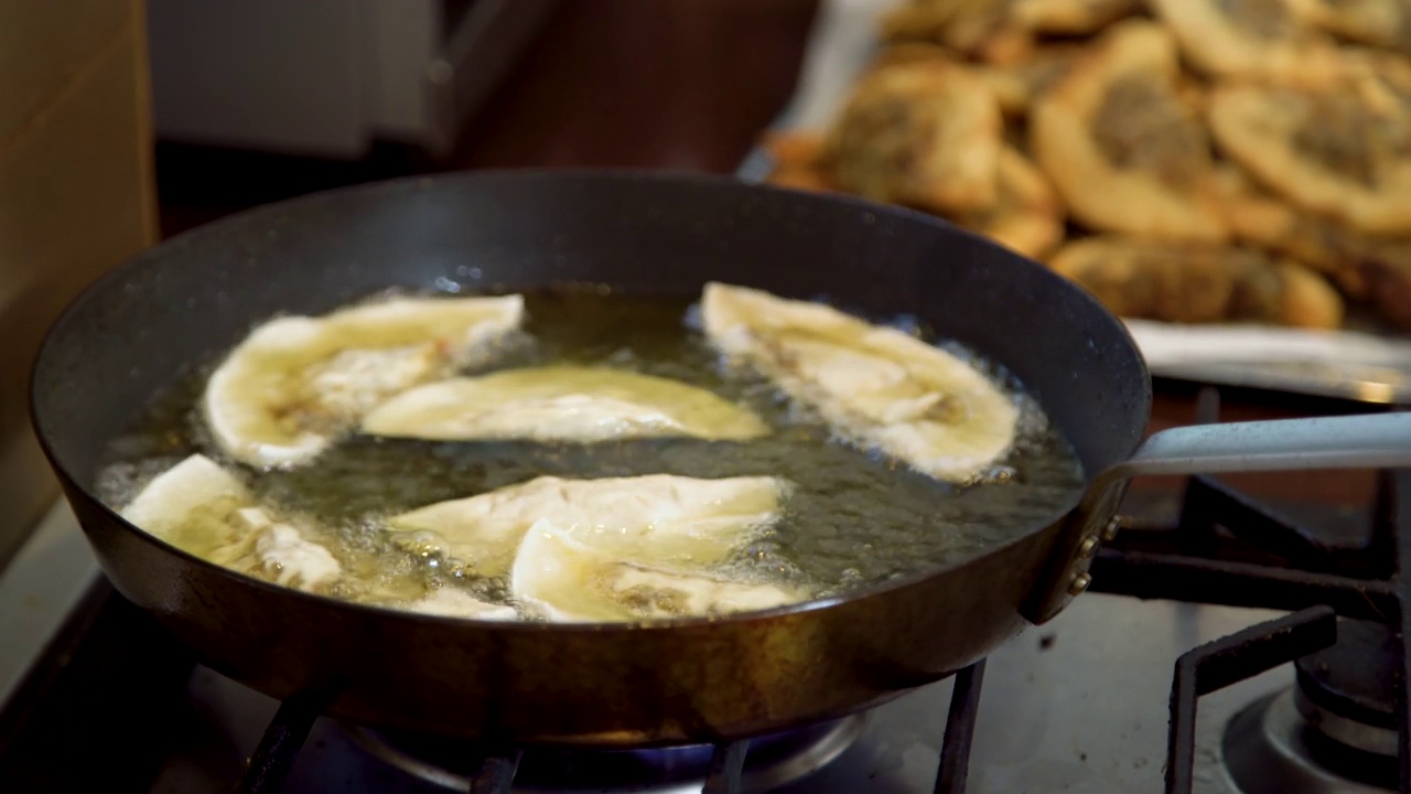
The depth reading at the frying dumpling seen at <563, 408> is 25.6in.
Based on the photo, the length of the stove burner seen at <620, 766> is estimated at 5.0in.
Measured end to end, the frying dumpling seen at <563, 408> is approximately 4.6in.
